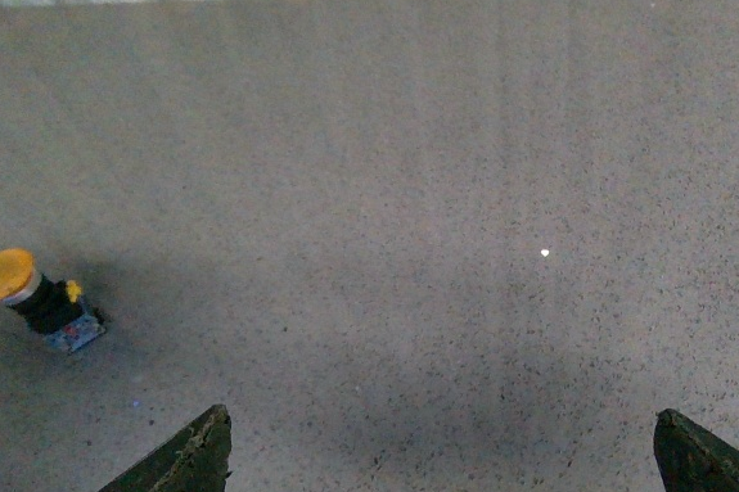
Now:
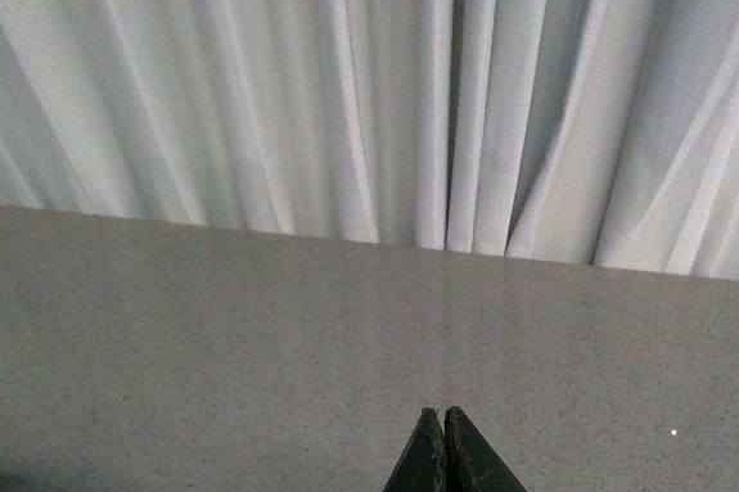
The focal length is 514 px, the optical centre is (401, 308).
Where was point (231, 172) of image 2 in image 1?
out of view
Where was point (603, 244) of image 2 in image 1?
out of view
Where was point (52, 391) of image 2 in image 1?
[115, 188]
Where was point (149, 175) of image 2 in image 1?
out of view
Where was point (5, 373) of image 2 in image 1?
[70, 176]
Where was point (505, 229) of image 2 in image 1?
out of view
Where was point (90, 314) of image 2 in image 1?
[131, 110]
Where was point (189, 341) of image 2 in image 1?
[233, 125]
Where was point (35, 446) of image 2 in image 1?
[115, 237]
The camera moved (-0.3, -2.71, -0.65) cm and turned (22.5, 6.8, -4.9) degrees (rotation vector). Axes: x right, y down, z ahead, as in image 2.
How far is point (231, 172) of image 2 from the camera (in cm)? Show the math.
Match in image 1: out of view, so can't triangulate
Depth ≈ 68.5 cm
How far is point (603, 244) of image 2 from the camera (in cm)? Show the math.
Match in image 1: out of view, so can't triangulate
Depth ≈ 58.0 cm
